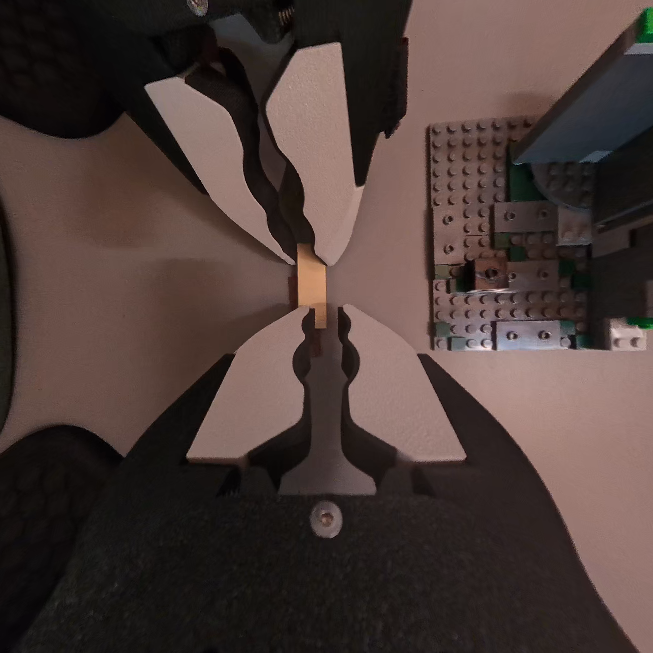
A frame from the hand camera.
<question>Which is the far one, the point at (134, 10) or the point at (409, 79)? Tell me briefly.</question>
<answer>The farther one is the point at (409, 79).</answer>
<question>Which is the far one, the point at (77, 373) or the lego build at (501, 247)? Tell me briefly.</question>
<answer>The farther one is the point at (77, 373).</answer>
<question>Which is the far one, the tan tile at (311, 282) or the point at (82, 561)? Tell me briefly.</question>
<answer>The farther one is the tan tile at (311, 282).</answer>
